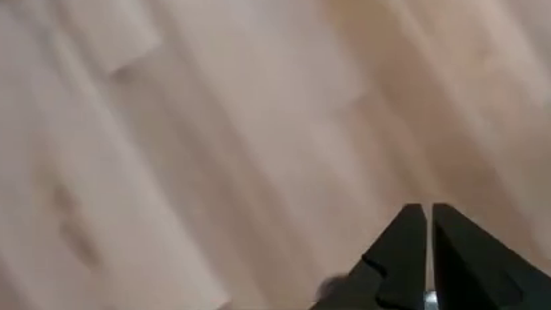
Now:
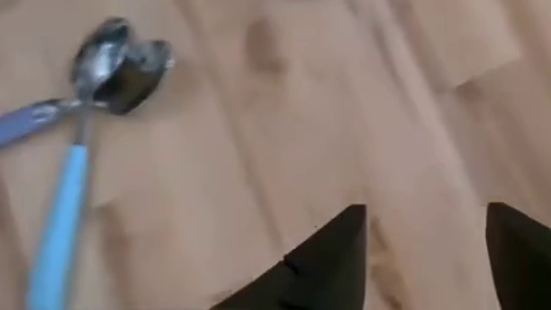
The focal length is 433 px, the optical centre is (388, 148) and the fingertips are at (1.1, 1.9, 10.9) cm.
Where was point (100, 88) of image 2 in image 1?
out of view
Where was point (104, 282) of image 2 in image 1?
out of view
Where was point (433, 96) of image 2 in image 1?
[95, 82]
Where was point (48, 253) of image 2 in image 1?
out of view
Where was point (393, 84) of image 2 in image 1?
[59, 76]
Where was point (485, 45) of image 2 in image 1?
[132, 37]
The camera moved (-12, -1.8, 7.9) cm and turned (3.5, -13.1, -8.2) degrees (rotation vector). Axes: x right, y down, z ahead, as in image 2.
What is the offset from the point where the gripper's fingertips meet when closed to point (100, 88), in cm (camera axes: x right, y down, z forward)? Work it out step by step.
In image 1: out of view, so can't triangulate
Depth by eye: about 21.4 cm
Right of the camera: about -14.4 cm
Down from the camera: about -3.0 cm
From the fingertips = (right, down, depth) - fingertips = (-14.4, -3.0, 21.4) - (1.1, 1.9, 10.9) = (-15.5, -4.9, 10.5) cm
Would the fingertips close on that exact spot? no
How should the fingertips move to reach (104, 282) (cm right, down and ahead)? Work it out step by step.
In image 1: out of view, so can't triangulate
Depth by eye: about 20.7 cm
Right of the camera: about -13.8 cm
Down from the camera: about 6.5 cm
From the fingertips = (right, down, depth) - fingertips = (-13.8, 6.5, 20.7) - (1.1, 1.9, 10.9) = (-14.9, 4.6, 9.8) cm
Would the fingertips close on that exact spot? no
